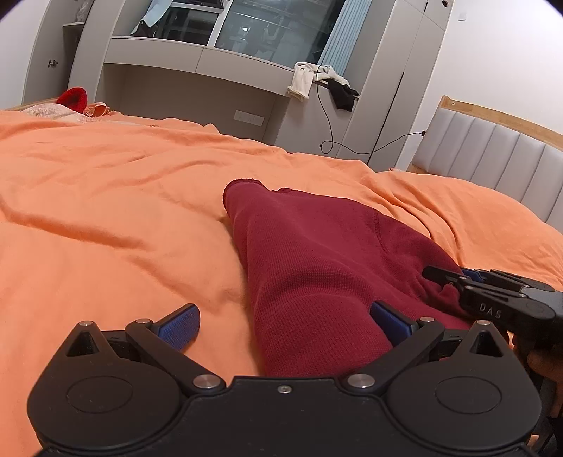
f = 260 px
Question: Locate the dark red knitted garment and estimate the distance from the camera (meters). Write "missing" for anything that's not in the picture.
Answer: (x=316, y=253), 0.150 m

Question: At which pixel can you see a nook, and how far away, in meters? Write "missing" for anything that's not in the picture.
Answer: (x=197, y=91), 1.809 m

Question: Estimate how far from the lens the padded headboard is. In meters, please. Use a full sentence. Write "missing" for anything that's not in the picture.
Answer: Measured from the camera, the padded headboard is 1.028 m away.

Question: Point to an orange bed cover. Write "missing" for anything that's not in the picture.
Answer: (x=105, y=210)

